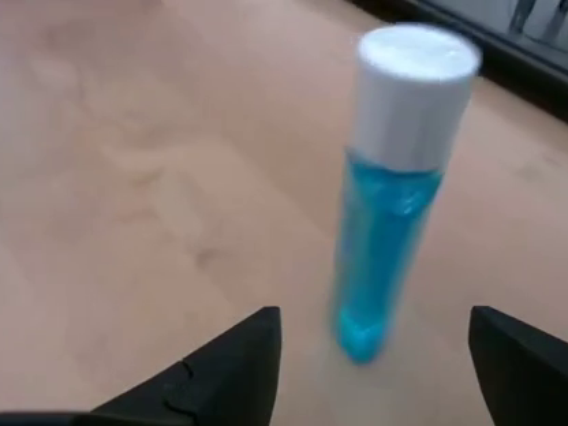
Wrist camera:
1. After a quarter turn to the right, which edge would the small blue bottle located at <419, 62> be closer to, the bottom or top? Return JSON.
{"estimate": "bottom"}
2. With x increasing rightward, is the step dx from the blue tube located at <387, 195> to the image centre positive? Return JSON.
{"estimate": "no"}
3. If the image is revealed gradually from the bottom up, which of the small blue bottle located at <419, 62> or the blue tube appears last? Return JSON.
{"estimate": "the small blue bottle"}
